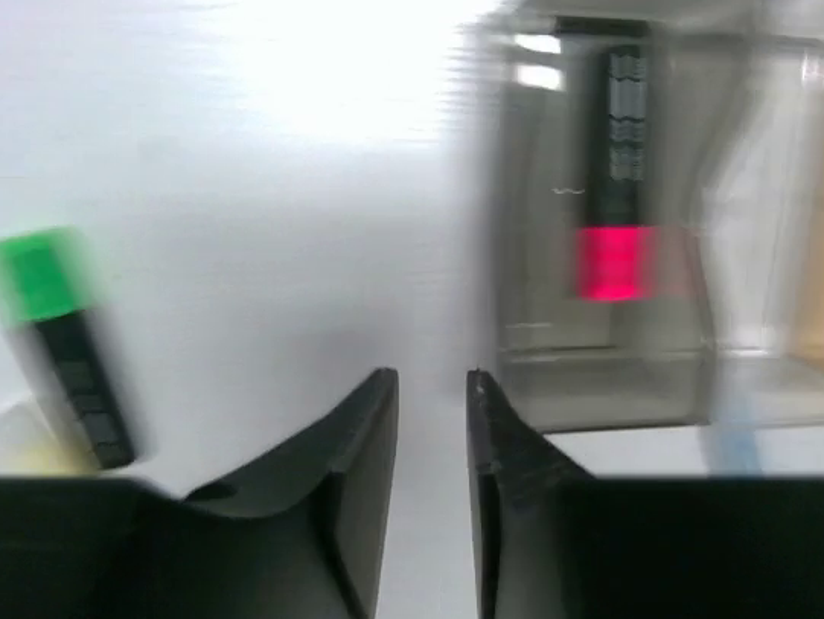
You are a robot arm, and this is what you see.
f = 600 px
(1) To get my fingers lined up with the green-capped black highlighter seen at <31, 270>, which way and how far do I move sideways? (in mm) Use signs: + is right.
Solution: -163
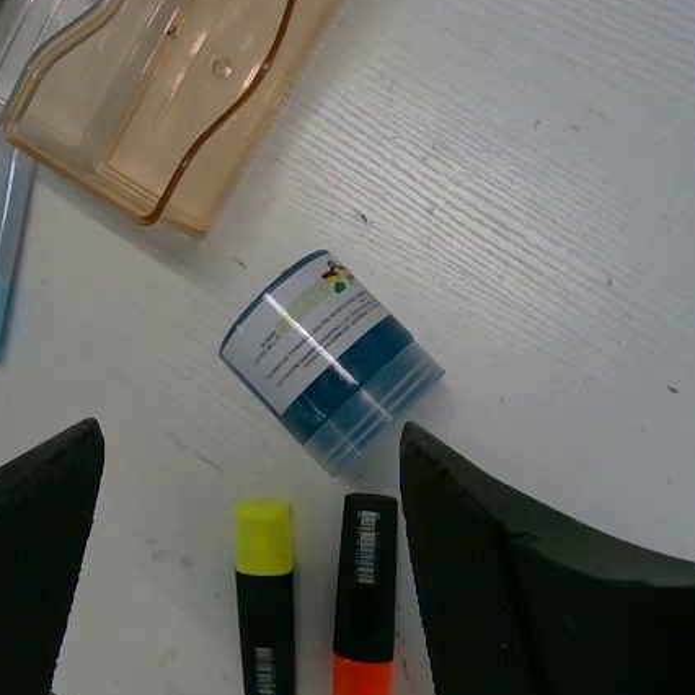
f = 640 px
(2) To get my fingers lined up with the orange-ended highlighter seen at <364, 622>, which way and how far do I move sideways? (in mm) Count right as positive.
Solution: 46
